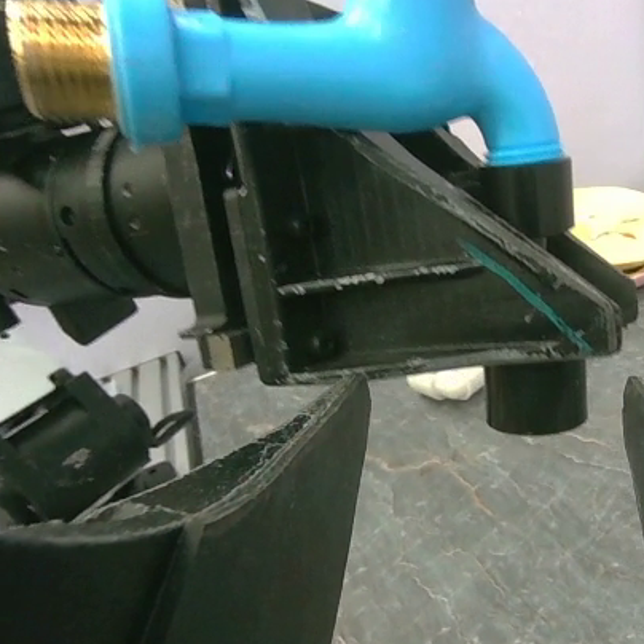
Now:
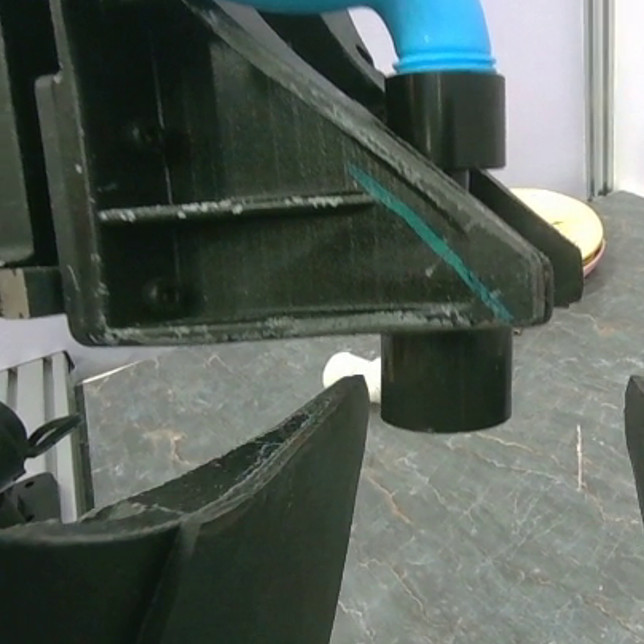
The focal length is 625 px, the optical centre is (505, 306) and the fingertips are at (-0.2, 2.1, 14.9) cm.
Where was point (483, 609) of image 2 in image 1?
[563, 600]
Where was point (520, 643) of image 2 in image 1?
[599, 634]
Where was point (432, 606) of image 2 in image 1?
[514, 595]
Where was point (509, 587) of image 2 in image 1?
[588, 580]
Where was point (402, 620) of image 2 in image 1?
[485, 608]
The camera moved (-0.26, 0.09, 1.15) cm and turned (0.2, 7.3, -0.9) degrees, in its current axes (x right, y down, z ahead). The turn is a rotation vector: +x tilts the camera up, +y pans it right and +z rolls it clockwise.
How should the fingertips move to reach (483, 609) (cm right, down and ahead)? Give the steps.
Same point in image 1: (563, 600)
Lens distortion: small
With the camera's turn undone = (563, 600) rotated by (-0.2, -7.3, 0.9) degrees = (479, 602)
Parallax in y = 602 - 609 = -7 px, too small to triangulate
Depth ≈ 35.8 cm
Right of the camera = (x - centre x) · depth / focal length = (483 - 505) · 35.8 / 625 = -1.3 cm
Down from the camera = (y - centre y) · depth / focal length = (609 - 306) · 35.8 / 625 = 17.4 cm
From the fingertips = (right, down, depth) - fingertips = (-1.3, 17.4, 35.8) - (-0.2, 2.1, 14.9) = (-1.1, 15.3, 20.9) cm
Would the fingertips close on that exact spot? no
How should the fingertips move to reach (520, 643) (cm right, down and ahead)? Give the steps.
Same point in image 1: (599, 634)
Lens distortion: small
With the camera's turn undone = (599, 634) rotated by (-0.2, -7.3, 0.9) degrees = (514, 634)
Parallax in y = 634 - 643 = -9 px, too small to triangulate
Depth ≈ 34.0 cm
Right of the camera ≈ 0.8 cm
Down from the camera ≈ 18.5 cm
From the fingertips = (right, down, depth) - fingertips = (0.8, 18.5, 34.0) - (-0.2, 2.1, 14.9) = (1.0, 16.4, 19.1) cm
Would the fingertips close on that exact spot? no
